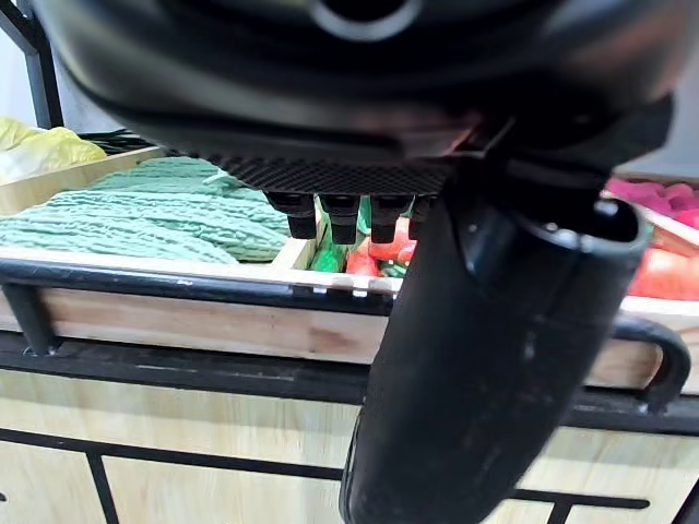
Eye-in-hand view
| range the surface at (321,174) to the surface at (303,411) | 25.4 centimetres |
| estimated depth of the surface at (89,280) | 23.0 centimetres |
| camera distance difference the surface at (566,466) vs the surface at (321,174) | 21.2 centimetres |
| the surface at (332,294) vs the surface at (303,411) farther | The surface at (303,411) |
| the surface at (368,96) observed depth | 4.7 centimetres |
